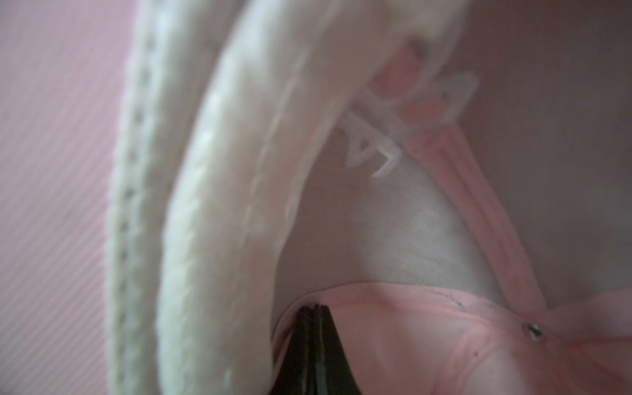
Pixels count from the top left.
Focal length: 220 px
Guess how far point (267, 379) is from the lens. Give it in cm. 7 cm
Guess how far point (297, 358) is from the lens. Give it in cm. 7 cm
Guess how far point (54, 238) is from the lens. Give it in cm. 5 cm
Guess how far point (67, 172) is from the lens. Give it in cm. 5 cm
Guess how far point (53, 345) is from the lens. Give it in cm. 6 cm
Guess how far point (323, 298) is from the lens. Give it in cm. 11 cm
